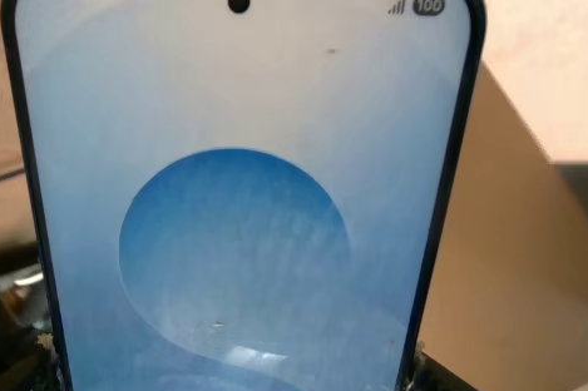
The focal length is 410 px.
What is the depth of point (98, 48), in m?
0.067
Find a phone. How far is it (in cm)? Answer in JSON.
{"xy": [241, 124], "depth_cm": 7.1}
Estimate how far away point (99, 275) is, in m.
0.081
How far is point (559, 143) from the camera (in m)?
0.712
